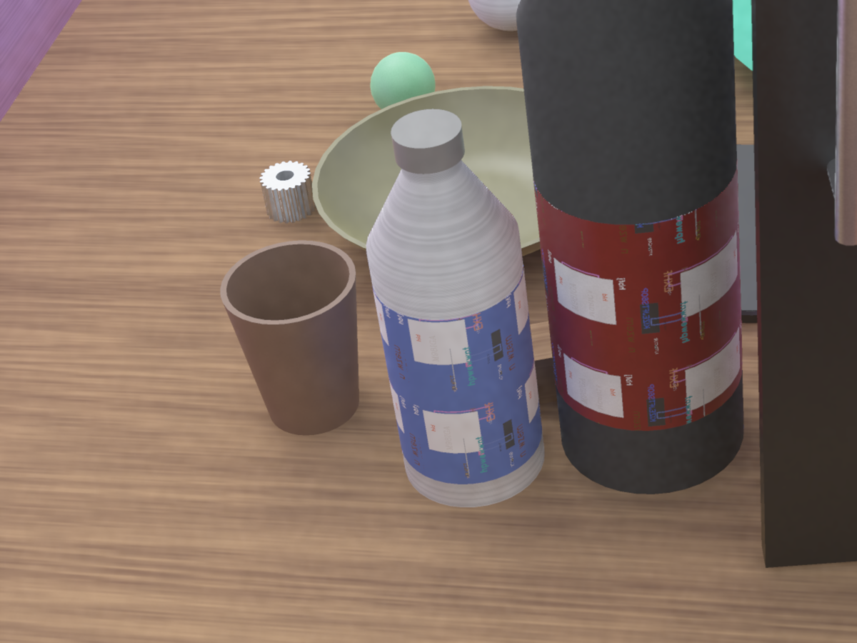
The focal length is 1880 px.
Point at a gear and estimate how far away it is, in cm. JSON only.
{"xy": [288, 192], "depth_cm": 107.0}
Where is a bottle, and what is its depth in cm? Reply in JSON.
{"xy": [454, 322], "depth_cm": 81.3}
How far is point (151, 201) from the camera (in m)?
1.119
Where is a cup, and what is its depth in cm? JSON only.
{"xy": [303, 349], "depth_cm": 89.2}
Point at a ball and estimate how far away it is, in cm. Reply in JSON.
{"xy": [401, 78], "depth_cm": 112.9}
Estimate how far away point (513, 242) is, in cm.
81.5
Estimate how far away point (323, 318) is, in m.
0.885
